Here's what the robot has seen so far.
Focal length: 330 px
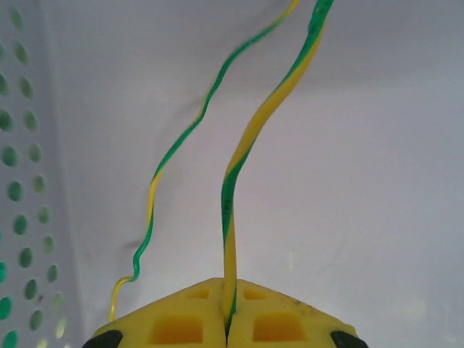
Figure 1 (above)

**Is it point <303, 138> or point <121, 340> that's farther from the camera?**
point <303, 138>

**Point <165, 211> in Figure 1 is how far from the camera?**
17.1 cm

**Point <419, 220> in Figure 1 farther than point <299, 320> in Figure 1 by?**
10.2 cm

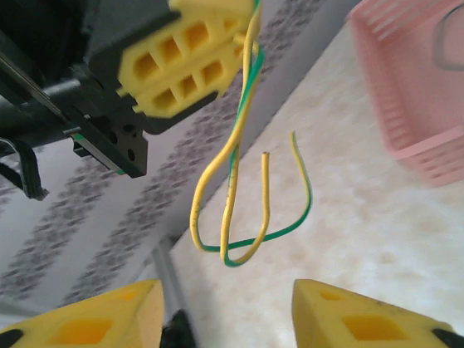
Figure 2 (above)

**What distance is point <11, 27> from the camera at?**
11.8 cm

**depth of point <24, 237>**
62.2 cm

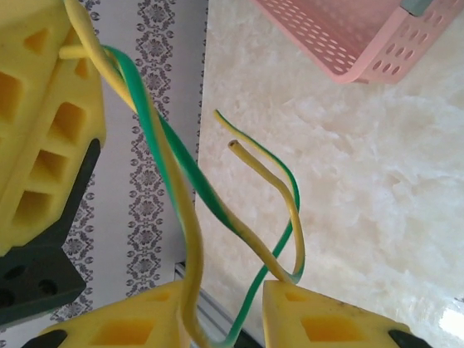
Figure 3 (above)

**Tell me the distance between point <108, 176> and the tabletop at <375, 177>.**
44.4 cm

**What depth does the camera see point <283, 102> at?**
42.1 cm

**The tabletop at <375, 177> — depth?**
32.1 cm

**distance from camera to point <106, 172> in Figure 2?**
63.5 cm

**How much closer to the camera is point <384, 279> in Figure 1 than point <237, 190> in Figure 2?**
43.5 cm

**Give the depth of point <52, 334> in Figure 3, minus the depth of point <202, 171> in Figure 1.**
-10.5 cm

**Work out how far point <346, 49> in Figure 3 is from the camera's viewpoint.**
32.3 cm

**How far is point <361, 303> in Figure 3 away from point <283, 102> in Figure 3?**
25.0 cm

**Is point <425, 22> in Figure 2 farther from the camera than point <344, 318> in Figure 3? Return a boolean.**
true

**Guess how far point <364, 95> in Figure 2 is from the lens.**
48.8 cm

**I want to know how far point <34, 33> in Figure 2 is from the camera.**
12.2 cm

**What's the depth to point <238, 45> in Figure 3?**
49.5 cm

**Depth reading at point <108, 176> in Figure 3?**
57.8 cm

